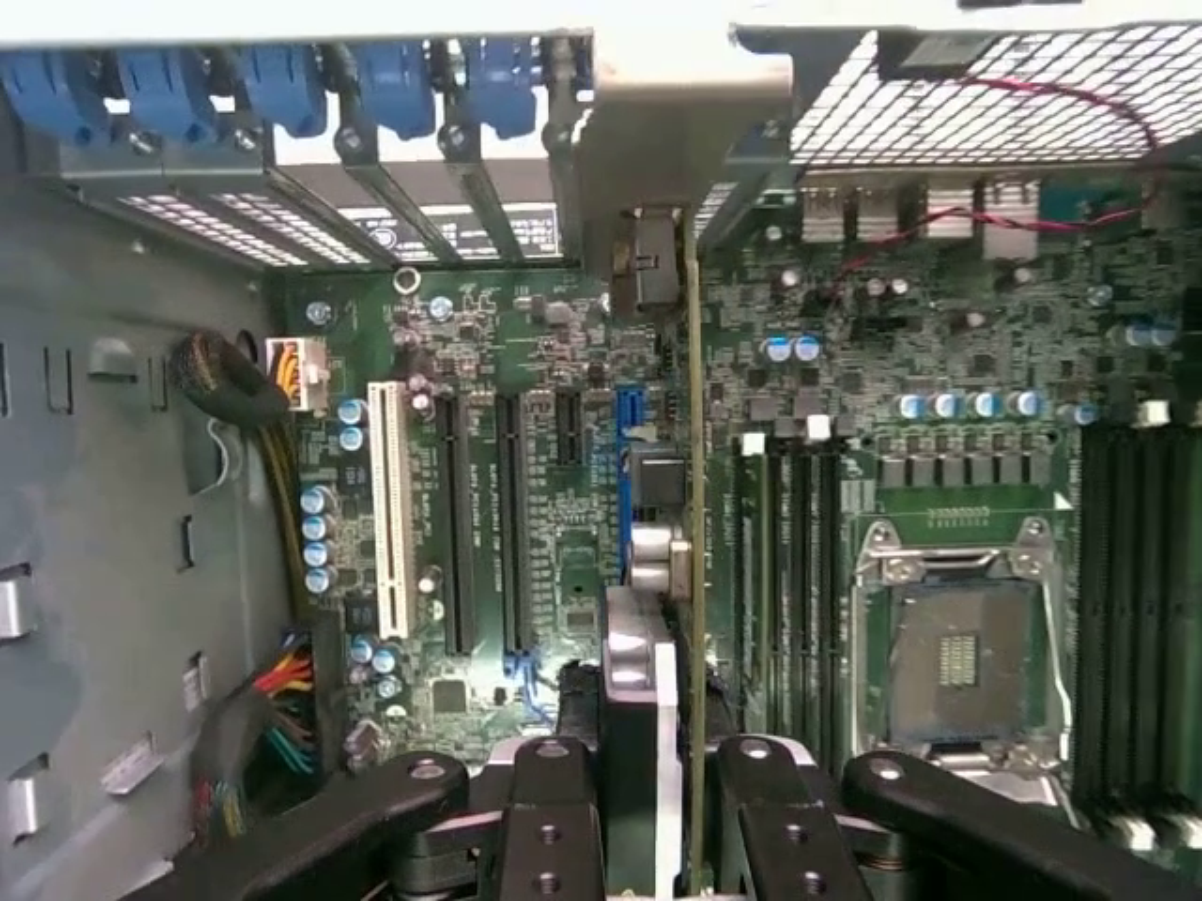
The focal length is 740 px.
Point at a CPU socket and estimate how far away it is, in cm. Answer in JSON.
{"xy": [958, 657], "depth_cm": 26.2}
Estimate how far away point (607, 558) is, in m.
0.258
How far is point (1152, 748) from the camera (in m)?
0.266
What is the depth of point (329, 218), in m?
0.185
